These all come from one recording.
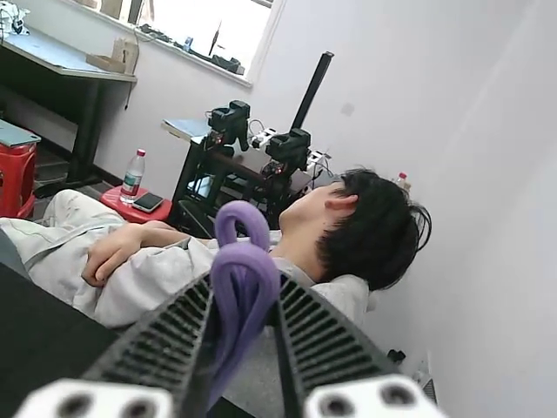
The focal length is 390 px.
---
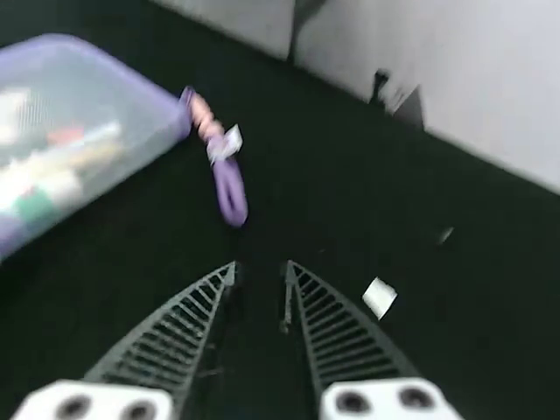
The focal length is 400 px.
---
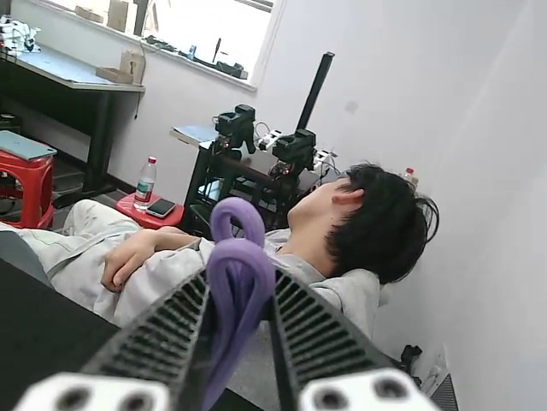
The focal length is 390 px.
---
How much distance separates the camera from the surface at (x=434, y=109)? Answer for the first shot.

Estimated at 1.92 meters.

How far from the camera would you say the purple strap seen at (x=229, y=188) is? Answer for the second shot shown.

The camera is 0.29 meters from the purple strap seen at (x=229, y=188).

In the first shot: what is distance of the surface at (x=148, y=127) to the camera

Maybe 2.45 meters.

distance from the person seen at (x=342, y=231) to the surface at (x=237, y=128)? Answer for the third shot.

It's about 0.68 meters.

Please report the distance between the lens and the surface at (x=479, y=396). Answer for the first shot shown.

1.03 meters, roughly.

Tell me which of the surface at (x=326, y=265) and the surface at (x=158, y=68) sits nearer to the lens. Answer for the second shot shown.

Going with the surface at (x=326, y=265).

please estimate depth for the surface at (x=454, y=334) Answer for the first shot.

1.28 meters, roughly.

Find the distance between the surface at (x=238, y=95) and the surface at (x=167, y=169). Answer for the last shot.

I get 0.68 meters.

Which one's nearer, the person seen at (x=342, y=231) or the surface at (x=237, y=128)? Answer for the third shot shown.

The nearer one is the person seen at (x=342, y=231).

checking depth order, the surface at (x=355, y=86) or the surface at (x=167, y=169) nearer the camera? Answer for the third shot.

It looks like the surface at (x=355, y=86) is nearer.

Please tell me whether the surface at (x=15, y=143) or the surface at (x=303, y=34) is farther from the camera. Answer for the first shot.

That would be the surface at (x=303, y=34).

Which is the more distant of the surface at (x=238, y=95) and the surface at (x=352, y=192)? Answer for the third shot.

It would be the surface at (x=238, y=95).

